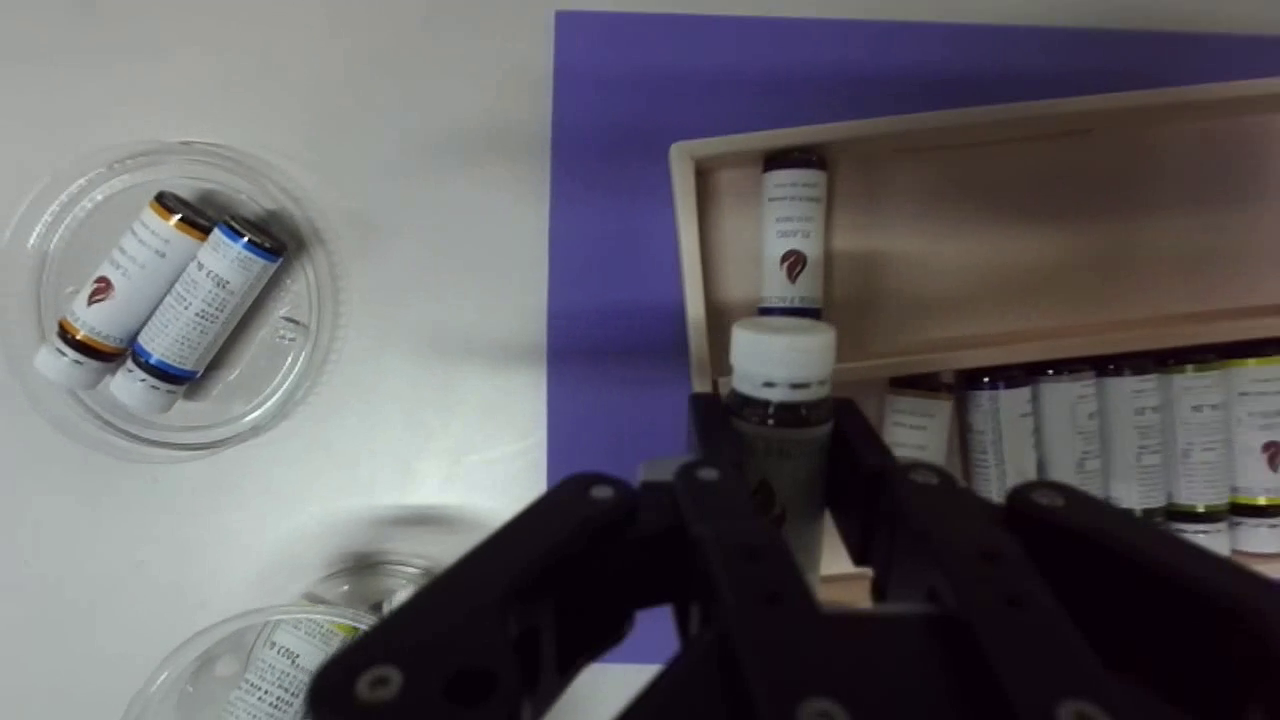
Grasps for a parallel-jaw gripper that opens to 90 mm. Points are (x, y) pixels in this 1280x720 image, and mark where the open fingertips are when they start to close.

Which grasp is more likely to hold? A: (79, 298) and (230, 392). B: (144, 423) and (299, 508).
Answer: A

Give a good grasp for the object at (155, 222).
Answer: [[101, 224], [266, 389]]

